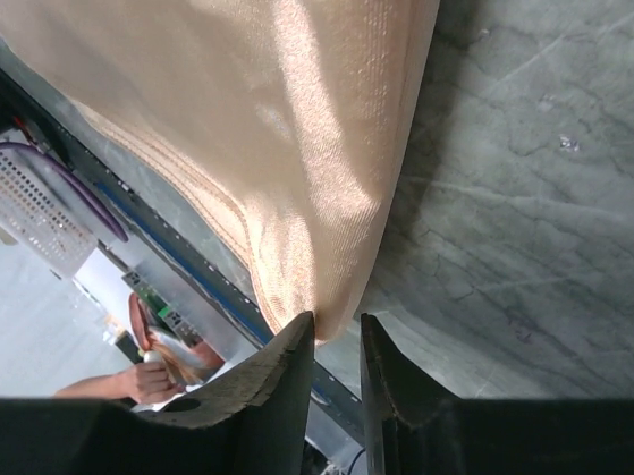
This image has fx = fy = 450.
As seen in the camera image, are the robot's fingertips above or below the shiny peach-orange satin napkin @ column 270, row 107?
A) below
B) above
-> A)
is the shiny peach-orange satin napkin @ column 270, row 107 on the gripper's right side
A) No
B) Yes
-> A)
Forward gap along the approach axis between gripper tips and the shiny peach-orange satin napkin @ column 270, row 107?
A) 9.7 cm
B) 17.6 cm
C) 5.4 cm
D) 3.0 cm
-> D)
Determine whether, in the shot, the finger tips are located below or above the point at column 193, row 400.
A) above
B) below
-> A)
